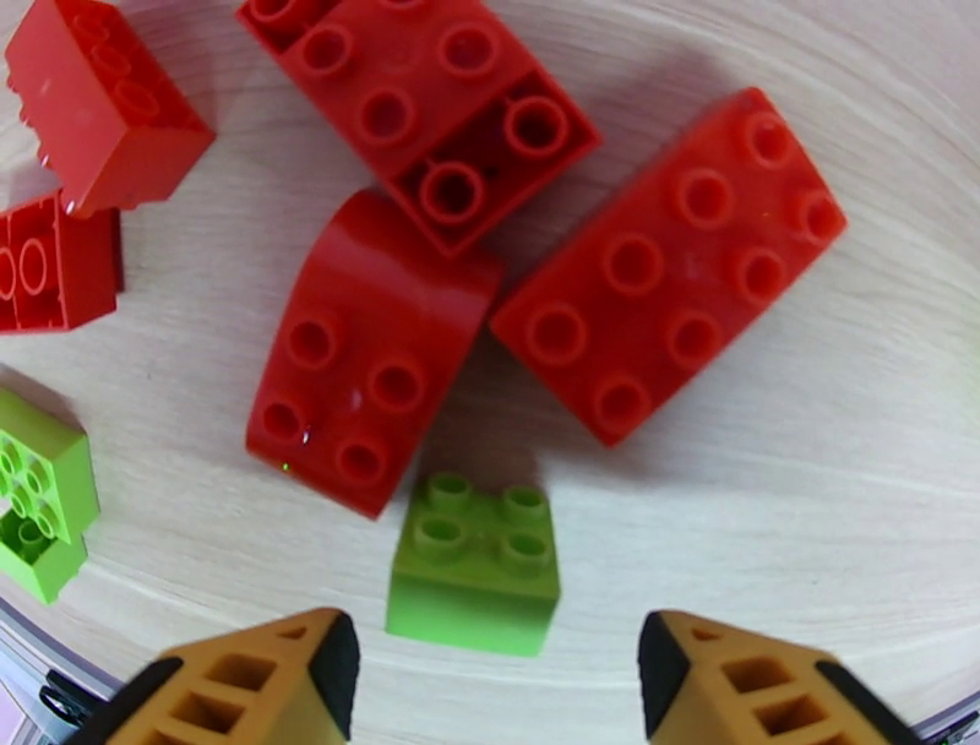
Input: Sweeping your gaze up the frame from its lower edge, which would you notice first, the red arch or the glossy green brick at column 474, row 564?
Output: the glossy green brick
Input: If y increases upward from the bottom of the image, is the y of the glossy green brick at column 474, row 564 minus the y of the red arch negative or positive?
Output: negative
